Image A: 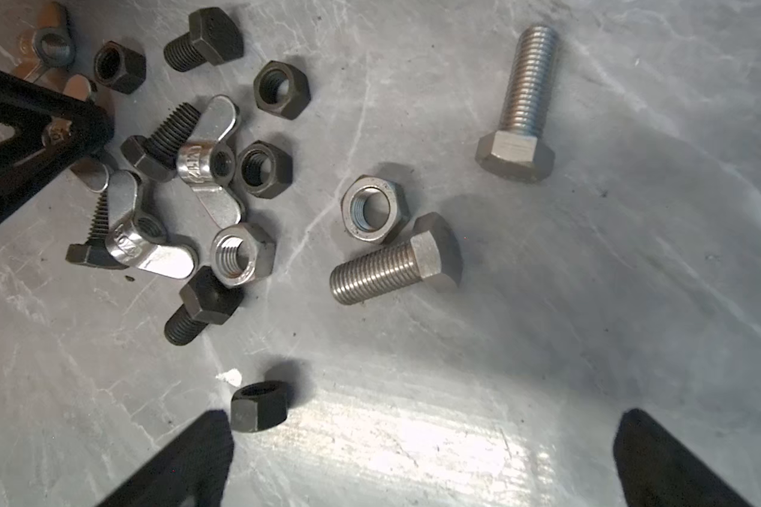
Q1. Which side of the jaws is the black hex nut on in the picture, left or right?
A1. Left.

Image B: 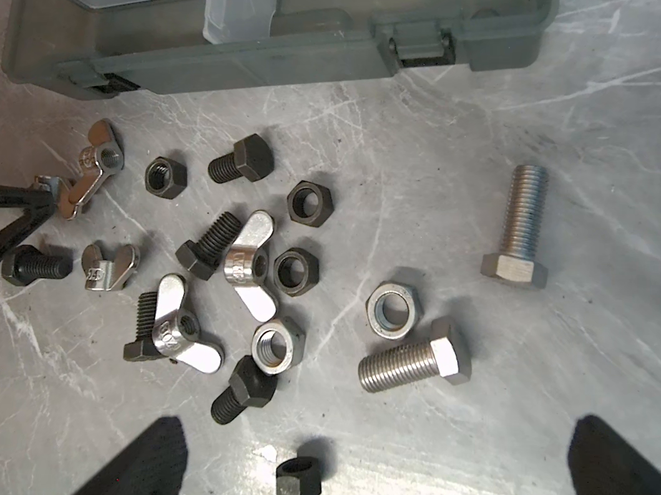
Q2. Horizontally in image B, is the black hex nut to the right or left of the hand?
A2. Left.

